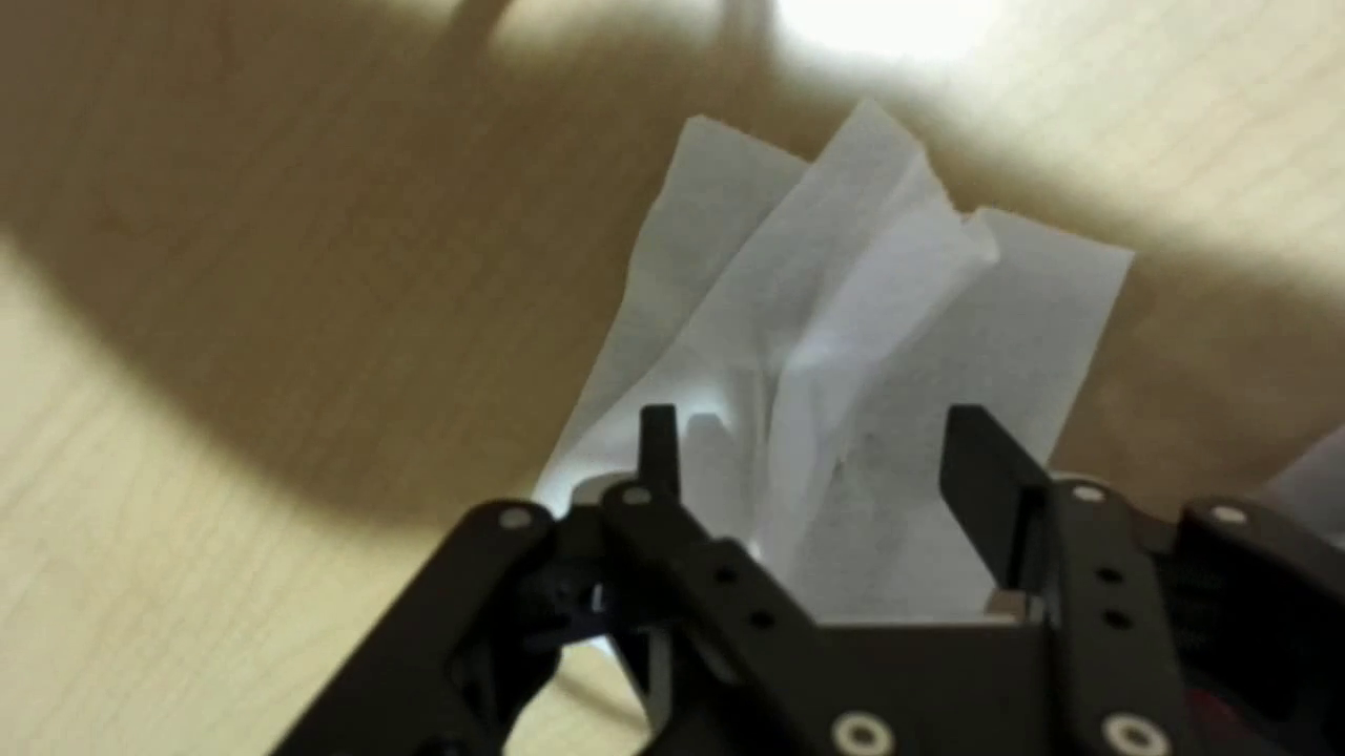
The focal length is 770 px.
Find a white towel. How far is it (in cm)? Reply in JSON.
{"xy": [831, 314], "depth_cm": 19.8}
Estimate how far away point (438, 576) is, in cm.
10.3
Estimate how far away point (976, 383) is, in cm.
19.5
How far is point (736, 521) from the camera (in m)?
0.21
